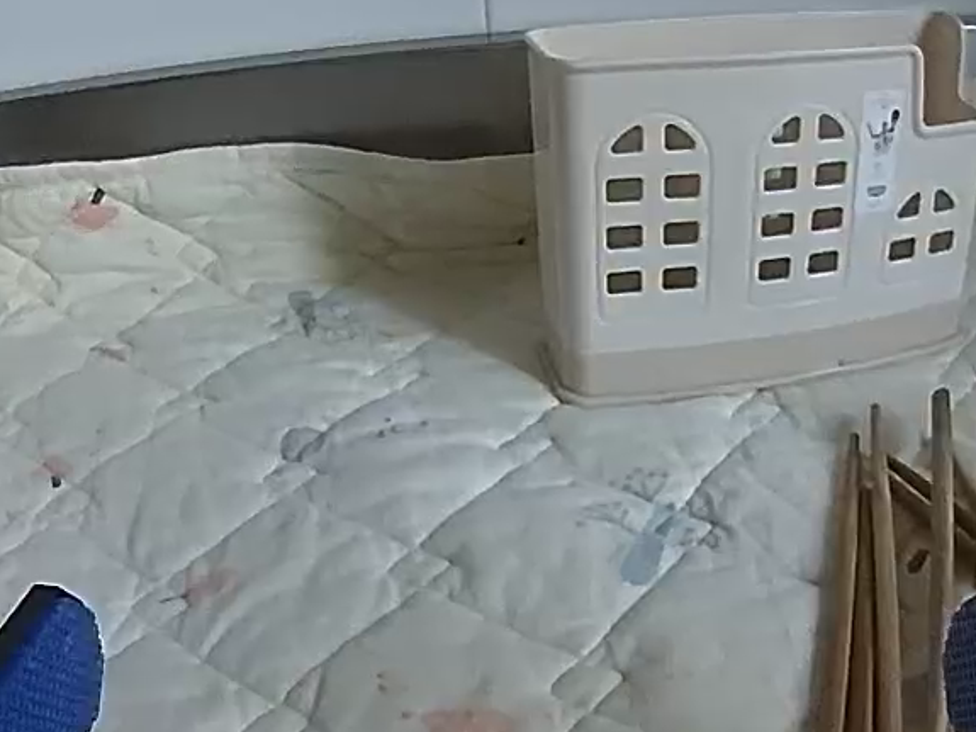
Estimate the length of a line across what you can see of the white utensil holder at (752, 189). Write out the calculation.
Real span ≈ 15.5 cm
Opposite edges: (753, 18), (775, 381)
Apparent span = √((775 - 753)² + (381 - 18)²) = 364 px
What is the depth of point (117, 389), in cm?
45.1
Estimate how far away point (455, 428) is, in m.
0.414
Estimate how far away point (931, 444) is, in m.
0.377
